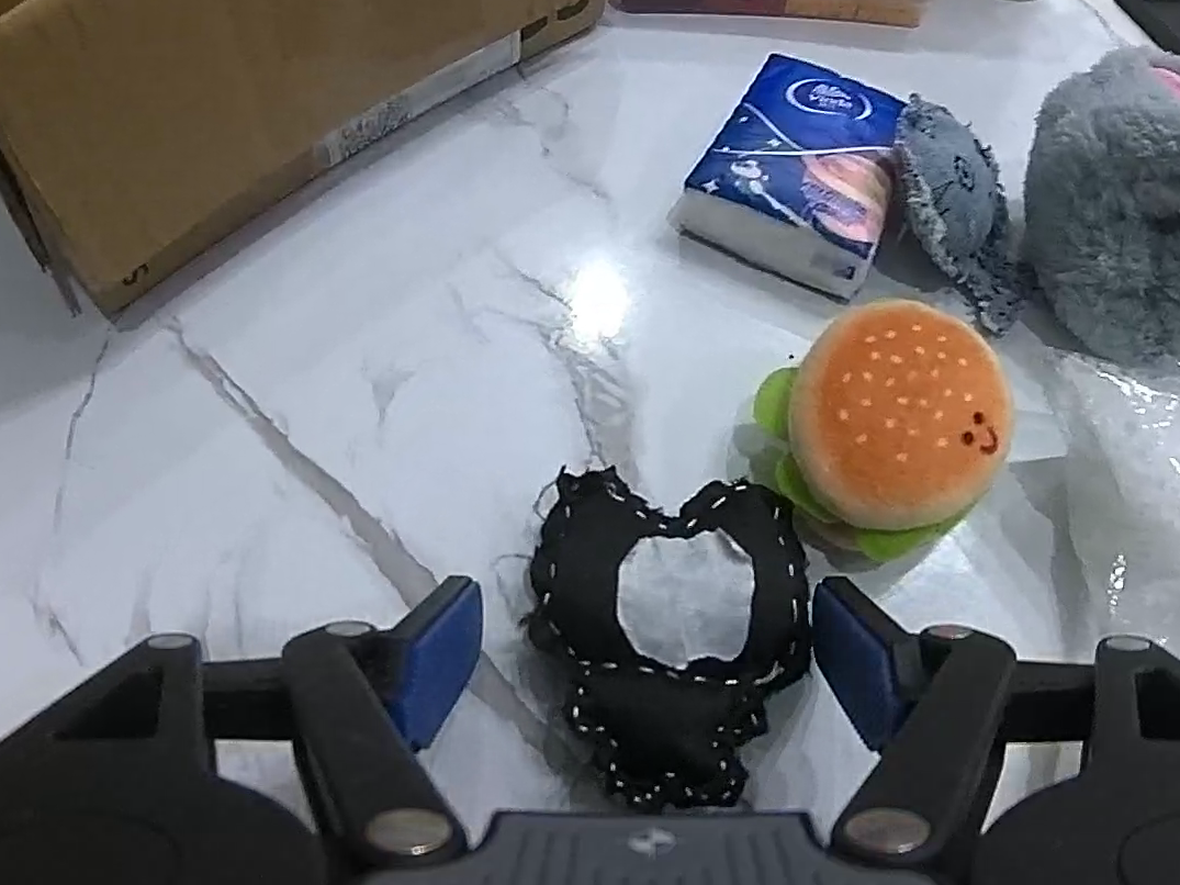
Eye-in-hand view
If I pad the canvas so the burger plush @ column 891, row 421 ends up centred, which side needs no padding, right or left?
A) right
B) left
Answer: B
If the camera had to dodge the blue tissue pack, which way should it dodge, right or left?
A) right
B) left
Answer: B
